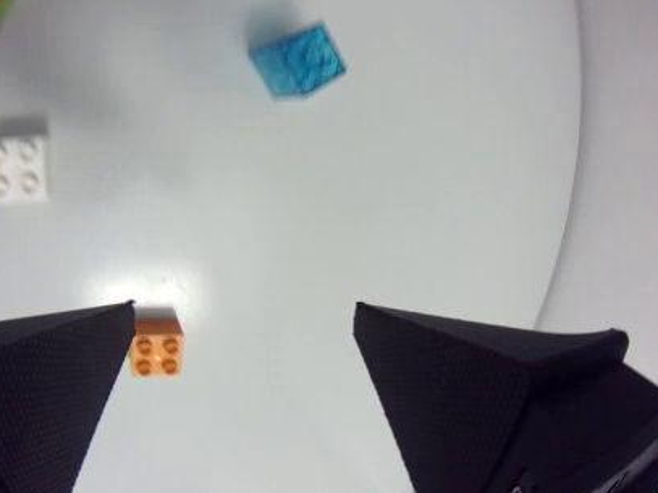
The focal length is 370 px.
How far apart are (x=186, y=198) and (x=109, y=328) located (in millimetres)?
119

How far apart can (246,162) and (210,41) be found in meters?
0.07

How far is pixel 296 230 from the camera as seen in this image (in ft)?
0.79

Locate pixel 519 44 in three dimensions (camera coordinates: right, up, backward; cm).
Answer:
(22.7, 21.2, -32.7)

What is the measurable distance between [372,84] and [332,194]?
0.08 meters

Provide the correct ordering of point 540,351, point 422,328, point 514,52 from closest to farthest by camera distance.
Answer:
1. point 540,351
2. point 422,328
3. point 514,52

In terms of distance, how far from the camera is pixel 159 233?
7.49 inches

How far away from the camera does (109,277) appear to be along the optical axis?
18.1 centimetres

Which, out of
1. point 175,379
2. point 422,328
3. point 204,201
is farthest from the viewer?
point 175,379

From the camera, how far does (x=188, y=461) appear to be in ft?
0.88

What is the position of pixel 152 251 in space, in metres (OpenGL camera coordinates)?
(-0.099, -0.004, -0.191)

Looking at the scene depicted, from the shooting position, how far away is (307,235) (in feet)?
0.81

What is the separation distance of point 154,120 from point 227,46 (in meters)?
0.06

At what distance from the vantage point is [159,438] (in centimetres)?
24.1

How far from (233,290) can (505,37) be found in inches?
14.04

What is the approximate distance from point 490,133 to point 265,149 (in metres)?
0.24

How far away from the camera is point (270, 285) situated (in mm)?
243

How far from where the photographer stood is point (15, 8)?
10.4 centimetres

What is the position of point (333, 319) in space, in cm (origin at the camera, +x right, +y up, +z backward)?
(0.5, -5.7, -28.7)

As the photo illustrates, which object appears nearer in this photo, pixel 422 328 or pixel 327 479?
pixel 422 328

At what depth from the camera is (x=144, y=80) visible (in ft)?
0.52

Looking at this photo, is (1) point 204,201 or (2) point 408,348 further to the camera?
(1) point 204,201

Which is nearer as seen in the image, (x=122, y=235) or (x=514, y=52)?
(x=122, y=235)
